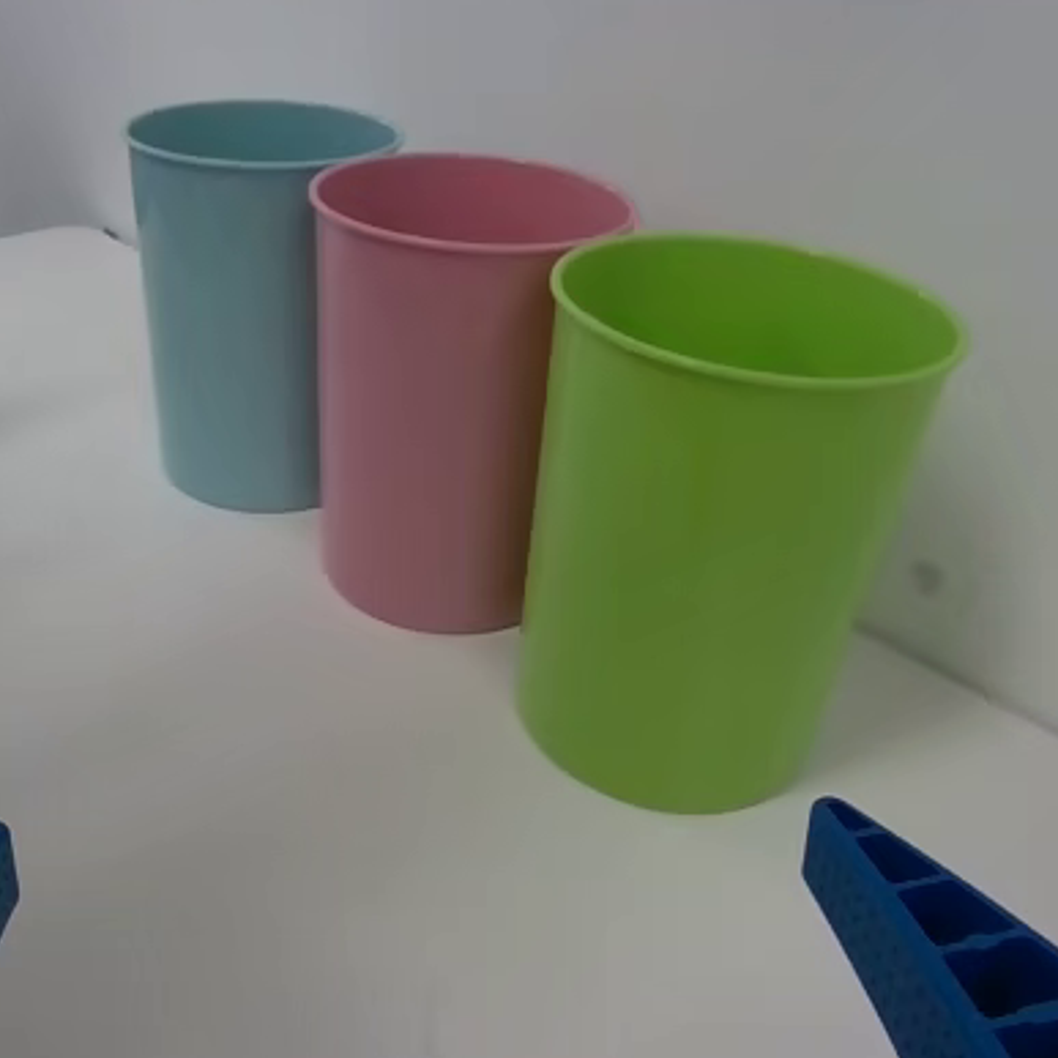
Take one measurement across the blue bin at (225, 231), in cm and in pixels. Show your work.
Physical size ≈ 26.5 cm
Edges: (265, 102), (265, 509)
Size in the image = 509 - 102 = 407 px
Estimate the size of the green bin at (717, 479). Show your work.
Physical size ≈ 26.2 cm
Edges: (715, 811), (764, 242)
Size in the image = √((764 - 715)² + (811 - 242)²) = 571 px
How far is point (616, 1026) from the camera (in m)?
0.403
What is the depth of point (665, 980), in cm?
42.1
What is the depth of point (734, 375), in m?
0.373
